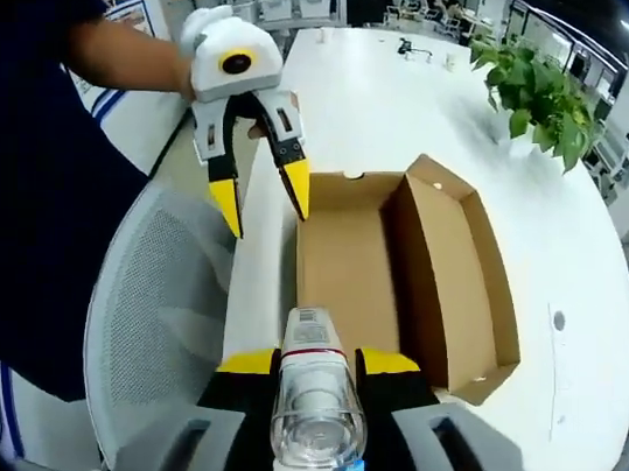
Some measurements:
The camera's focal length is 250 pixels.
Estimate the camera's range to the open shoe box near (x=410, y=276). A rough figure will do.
31 cm, roughly.
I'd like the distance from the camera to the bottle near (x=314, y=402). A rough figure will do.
Around 6 cm.
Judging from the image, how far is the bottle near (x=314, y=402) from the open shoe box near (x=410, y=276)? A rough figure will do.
The distance is about 29 cm.
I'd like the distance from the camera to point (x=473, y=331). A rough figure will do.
Maybe 25 cm.
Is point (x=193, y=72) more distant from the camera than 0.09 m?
yes
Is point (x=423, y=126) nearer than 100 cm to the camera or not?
yes
